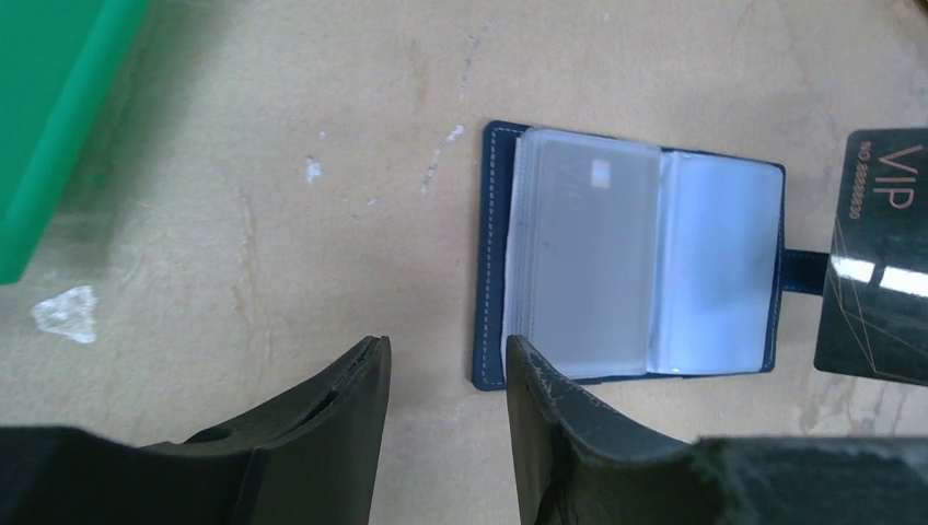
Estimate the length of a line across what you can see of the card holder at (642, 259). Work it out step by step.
Physical span ≈ 9.8 cm
Edge pixels: (646, 378), (658, 146)
Apparent span = sqrt((658 - 646)^2 + (378 - 146)^2) = 232 px
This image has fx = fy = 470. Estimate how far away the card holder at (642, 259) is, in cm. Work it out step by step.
Depth = focal length * physical span / apparent span = 470 * 9.8 / 232 = 19.9 cm
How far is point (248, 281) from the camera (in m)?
0.157
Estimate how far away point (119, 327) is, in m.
0.145
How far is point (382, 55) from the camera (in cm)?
16.9
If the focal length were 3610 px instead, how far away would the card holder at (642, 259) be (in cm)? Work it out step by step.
Depth = focal length * physical span / apparent span = 3610 * 9.8 / 232 = 152.5 cm
